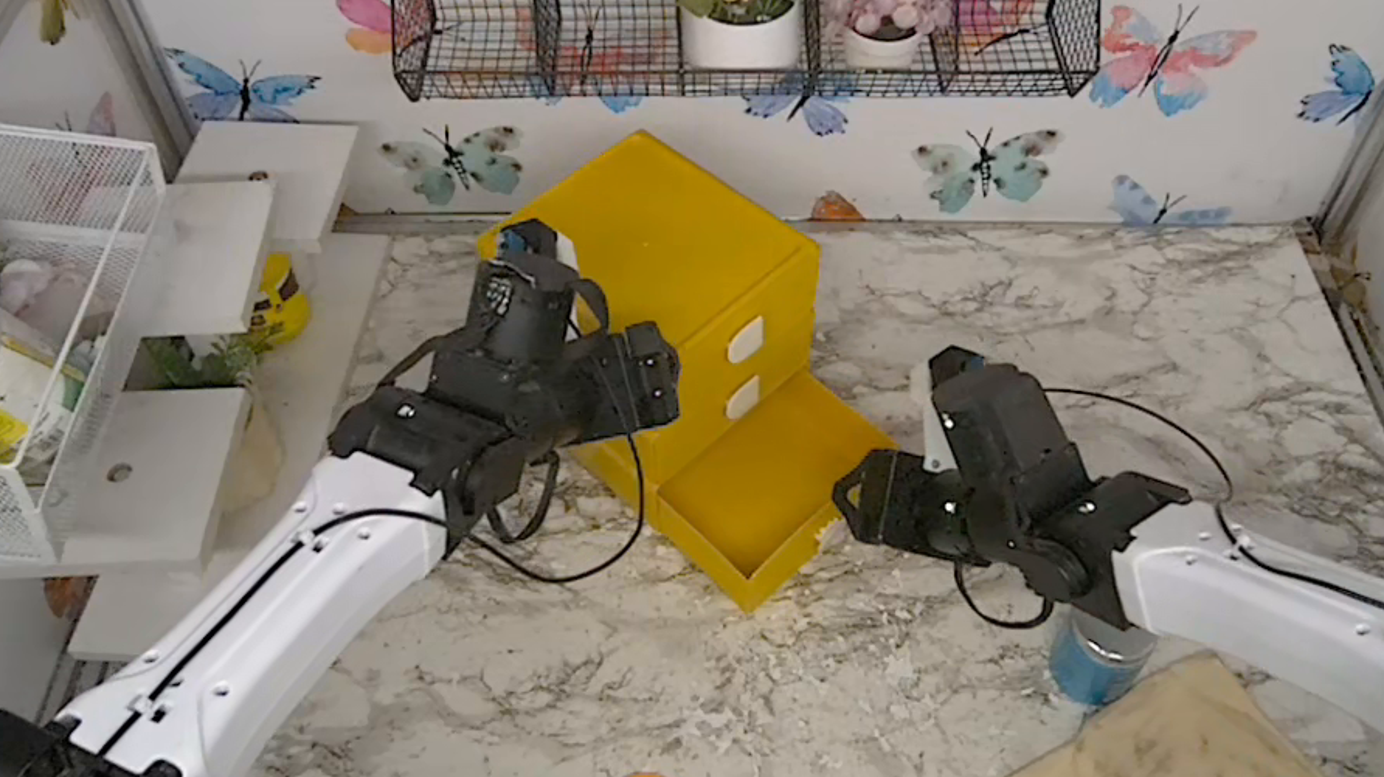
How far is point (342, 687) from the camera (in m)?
0.92
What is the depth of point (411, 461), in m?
0.57
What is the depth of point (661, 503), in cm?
95.5
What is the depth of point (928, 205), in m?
1.25
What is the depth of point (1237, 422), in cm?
108.4
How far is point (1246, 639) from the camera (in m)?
0.57
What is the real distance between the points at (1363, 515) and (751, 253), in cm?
59.1
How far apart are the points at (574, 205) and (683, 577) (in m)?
0.32
